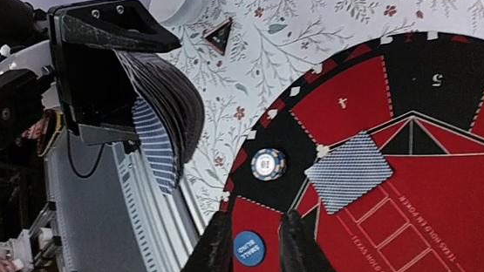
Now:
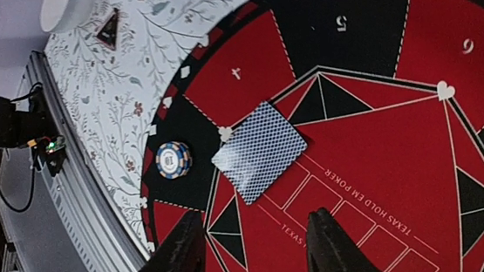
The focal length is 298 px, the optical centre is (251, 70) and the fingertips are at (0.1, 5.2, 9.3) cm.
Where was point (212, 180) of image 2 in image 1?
[300, 187]
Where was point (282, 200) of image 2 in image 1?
[359, 215]
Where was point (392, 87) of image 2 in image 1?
[466, 140]
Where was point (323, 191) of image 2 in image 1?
[394, 213]
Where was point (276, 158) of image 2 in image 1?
[363, 180]
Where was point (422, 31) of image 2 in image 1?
out of view
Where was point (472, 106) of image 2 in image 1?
out of view
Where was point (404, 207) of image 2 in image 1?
[454, 237]
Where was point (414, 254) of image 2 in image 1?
out of view
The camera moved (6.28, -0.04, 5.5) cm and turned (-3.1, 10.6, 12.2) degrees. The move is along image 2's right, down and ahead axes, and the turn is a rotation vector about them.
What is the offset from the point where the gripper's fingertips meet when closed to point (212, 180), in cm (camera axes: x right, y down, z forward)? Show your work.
Match in image 1: (300, 187)
Lens distortion: too large to triangulate
Depth ≈ 29.1 cm
Right of the camera ≈ -4.1 cm
Down from the camera ≈ 11.3 cm
Offset = (right, down, depth) − fingertips = (-4.1, 11.3, 29.1) − (0.1, 5.2, 9.3) = (-4.2, 6.1, 19.8) cm
Between the fingers? no
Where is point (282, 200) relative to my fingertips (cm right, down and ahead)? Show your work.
Match in image 1: (359, 215)
Lens distortion: too large to triangulate
Depth ≈ 25.4 cm
Right of the camera ≈ 2.9 cm
Down from the camera ≈ 12.0 cm
Offset = (right, down, depth) − fingertips = (2.9, 12.0, 25.4) − (0.1, 5.2, 9.3) = (2.8, 6.8, 16.1) cm
Between the fingers? no
